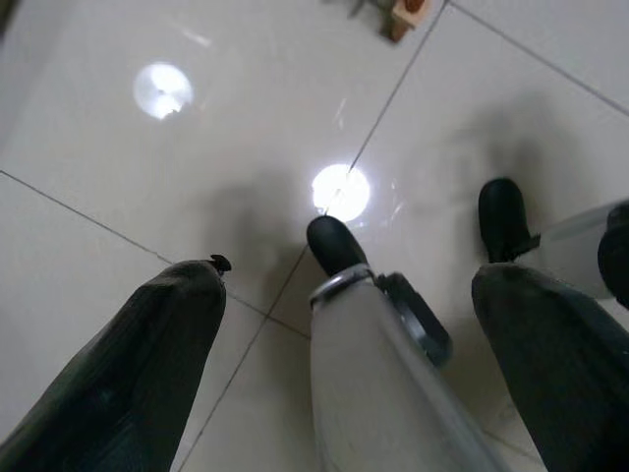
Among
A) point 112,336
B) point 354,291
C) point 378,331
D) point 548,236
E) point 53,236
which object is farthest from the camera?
point 53,236

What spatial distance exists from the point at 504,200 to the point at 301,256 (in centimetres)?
33.9

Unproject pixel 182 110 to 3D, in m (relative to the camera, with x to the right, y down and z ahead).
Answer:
(-0.211, -0.201, 0.621)

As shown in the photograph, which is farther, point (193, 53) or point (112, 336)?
point (193, 53)

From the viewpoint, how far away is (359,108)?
625 millimetres

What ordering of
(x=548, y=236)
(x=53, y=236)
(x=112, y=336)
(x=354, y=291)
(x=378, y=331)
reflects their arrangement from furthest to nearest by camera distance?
(x=53, y=236) → (x=548, y=236) → (x=354, y=291) → (x=378, y=331) → (x=112, y=336)

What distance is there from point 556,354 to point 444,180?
1.975 feet

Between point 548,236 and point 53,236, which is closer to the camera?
point 548,236

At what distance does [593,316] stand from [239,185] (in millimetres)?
601

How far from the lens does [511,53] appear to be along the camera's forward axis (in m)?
0.617

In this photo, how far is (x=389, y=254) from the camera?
0.655 meters

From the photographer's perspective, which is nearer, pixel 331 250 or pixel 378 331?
pixel 378 331

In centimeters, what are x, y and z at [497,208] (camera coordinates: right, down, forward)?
(29.1, -4.8, 63.7)

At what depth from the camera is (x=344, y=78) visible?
24.33 inches

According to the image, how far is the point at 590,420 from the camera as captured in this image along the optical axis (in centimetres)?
6.3

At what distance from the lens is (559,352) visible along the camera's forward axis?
7.1 centimetres

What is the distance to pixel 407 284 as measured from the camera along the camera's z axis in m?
0.299

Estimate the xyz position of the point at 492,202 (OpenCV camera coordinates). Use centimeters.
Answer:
(28.3, -5.9, 63.8)

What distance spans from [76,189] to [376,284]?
0.562 metres

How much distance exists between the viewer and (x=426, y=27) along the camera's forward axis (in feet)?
1.997

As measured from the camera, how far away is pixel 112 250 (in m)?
0.651

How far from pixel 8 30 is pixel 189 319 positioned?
76.0 centimetres

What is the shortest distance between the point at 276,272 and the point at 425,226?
25.4cm
